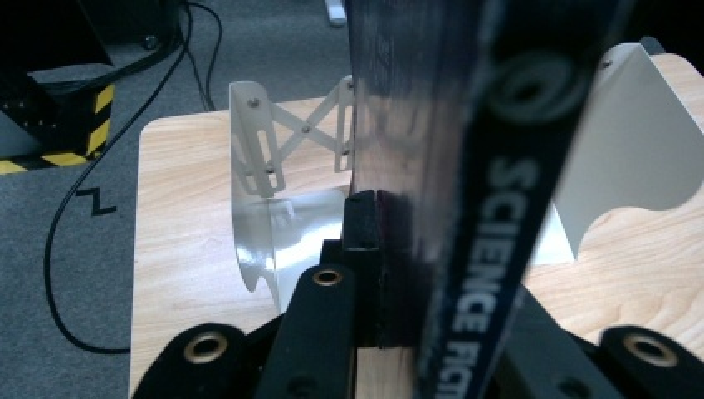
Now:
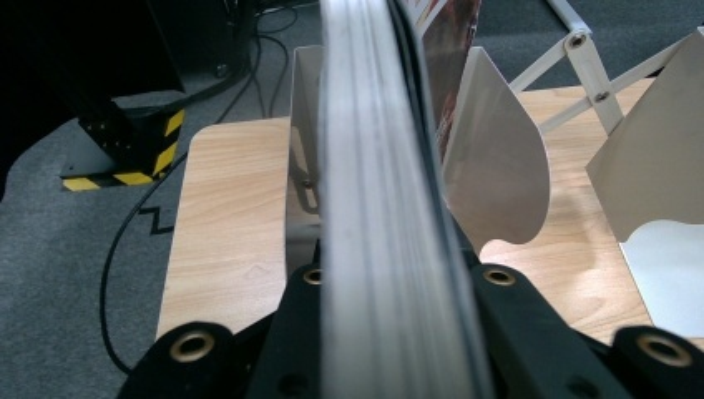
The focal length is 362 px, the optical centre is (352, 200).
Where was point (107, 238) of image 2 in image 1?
[43, 222]
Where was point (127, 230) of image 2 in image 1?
[65, 212]
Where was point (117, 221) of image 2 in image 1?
[52, 205]
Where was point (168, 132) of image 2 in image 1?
[98, 109]
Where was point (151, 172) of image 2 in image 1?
[85, 151]
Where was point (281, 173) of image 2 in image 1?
[225, 161]
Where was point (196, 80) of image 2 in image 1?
[123, 52]
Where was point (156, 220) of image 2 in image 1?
[97, 201]
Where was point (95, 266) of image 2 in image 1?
[34, 251]
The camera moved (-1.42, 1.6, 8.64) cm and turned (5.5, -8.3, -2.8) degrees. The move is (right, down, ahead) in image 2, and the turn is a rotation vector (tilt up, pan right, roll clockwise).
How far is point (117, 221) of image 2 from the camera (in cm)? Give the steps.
In image 1: (52, 205)
Lens distortion: small
Corrected for the turn = (52, 205) rotated by (-5.5, 8.3, 2.8) degrees = (130, 226)
Parallax in x = 130 - 117 = 13 px
Pixels from centre = 130 - 352 = -222 px
Depth = (focal length * move right - pixels from centre * move ahead) / parallax = (362 * (-1.42) - (-222) * 8.64) / 13 = (-514.04 - (-1918.08)) / 13 = 1404.04 / 13 = 108.0 cm
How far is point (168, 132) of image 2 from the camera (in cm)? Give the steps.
In image 1: (98, 109)
Lens distortion: small
Corrected for the turn = (98, 109) rotated by (-5.5, 8.3, 2.8) degrees = (177, 141)
Parallax in x = 177 - 168 = 9 px, too small to triangulate
Depth ~ 124.3 cm
